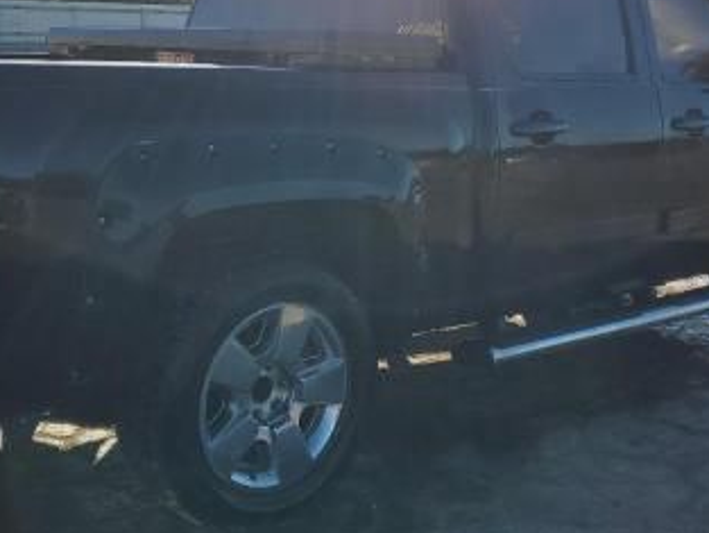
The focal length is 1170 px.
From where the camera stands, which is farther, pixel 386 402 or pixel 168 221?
pixel 386 402

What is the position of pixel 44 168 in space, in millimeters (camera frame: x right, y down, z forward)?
(-834, -261, 3094)

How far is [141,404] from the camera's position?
347 cm

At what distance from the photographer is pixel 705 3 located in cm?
551

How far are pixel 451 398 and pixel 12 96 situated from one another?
9.69 feet

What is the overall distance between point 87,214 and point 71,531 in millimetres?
1239

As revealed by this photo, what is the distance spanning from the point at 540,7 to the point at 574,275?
1.09 meters

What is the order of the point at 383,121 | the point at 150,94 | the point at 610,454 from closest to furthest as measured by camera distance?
the point at 150,94 → the point at 383,121 → the point at 610,454

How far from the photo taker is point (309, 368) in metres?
3.90

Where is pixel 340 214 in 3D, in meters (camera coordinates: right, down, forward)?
(-0.05, -0.17, 3.85)

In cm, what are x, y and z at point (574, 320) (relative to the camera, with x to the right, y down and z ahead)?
(91, 22, 494)

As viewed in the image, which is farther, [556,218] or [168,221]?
[556,218]

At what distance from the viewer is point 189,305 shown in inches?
139

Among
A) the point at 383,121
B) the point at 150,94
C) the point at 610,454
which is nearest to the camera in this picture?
the point at 150,94

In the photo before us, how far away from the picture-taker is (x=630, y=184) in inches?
192

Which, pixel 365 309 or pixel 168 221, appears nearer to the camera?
pixel 168 221

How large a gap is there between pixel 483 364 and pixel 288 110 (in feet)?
4.42

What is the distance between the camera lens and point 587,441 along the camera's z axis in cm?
487

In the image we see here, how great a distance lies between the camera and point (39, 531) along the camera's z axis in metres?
3.87

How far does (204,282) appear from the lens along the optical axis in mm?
3584

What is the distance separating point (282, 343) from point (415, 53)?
1.16 metres

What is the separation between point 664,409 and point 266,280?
243 centimetres

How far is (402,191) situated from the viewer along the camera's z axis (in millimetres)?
3915
